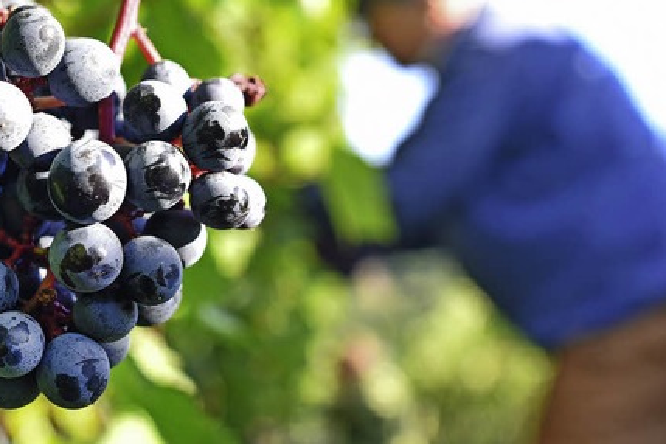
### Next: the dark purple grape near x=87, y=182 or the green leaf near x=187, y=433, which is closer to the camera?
dark purple grape

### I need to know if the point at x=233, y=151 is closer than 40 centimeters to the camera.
Yes.

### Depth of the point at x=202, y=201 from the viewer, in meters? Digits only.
0.288

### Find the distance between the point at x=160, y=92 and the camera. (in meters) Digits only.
0.290

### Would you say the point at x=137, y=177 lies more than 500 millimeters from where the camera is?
No.

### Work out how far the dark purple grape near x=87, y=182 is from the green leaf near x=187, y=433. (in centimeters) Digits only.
15.6

